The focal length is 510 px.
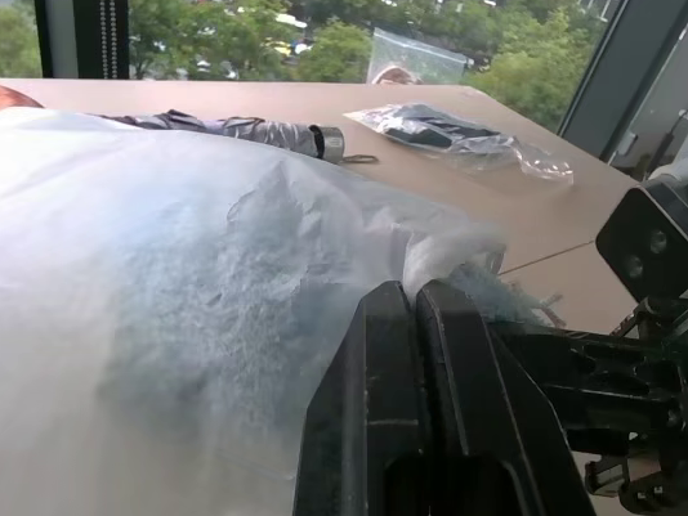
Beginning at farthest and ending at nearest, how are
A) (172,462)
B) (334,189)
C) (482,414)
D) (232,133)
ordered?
(232,133) → (334,189) → (172,462) → (482,414)

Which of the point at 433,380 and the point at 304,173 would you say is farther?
the point at 304,173

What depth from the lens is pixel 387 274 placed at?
0.10m

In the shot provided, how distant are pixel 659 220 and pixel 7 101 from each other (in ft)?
1.03

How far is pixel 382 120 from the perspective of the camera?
57.4 cm

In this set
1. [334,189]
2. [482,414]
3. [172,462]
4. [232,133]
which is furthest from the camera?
[232,133]

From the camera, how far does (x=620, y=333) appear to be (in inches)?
5.57

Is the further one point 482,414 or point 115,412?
point 115,412

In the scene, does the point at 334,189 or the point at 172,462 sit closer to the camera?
the point at 172,462

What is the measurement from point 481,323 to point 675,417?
0.212 feet

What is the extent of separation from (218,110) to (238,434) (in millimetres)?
480

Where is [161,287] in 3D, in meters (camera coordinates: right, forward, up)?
(-0.036, 0.100, -0.006)

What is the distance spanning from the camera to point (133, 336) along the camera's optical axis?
9.4 cm

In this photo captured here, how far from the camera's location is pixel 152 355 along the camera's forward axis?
0.303ft

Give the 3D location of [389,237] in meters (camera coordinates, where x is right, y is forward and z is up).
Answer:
(0.010, 0.110, 0.004)

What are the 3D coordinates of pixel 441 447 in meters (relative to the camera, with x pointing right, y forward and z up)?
(0.012, 0.060, -0.023)

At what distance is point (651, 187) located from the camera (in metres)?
0.15

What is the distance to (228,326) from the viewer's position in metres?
0.10

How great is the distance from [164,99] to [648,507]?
52.1 centimetres

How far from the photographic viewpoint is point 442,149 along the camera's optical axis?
53.4cm

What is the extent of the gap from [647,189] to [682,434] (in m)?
0.08

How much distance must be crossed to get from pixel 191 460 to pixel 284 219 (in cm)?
5.2

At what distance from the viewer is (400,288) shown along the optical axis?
0.291 ft
